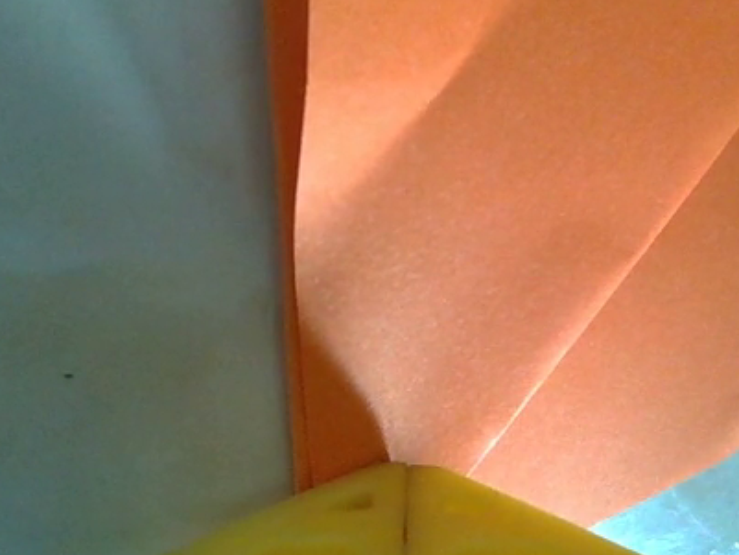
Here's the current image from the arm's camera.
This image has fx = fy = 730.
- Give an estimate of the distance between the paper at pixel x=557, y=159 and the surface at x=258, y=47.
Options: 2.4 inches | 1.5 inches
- 1.5 inches
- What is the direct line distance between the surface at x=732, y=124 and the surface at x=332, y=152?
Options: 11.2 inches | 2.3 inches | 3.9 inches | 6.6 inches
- 2.3 inches
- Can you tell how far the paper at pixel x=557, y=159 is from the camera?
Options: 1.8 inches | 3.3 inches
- 3.3 inches
